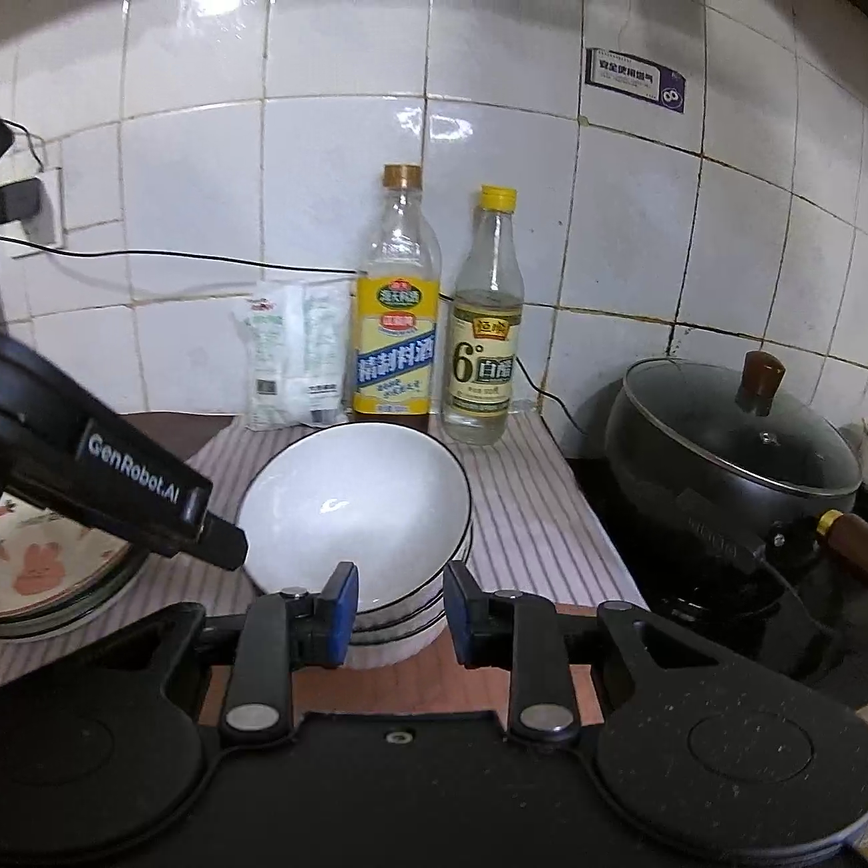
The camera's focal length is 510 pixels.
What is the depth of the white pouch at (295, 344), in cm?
50.3
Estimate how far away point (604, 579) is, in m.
0.337
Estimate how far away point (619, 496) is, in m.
0.406
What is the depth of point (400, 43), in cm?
34.4
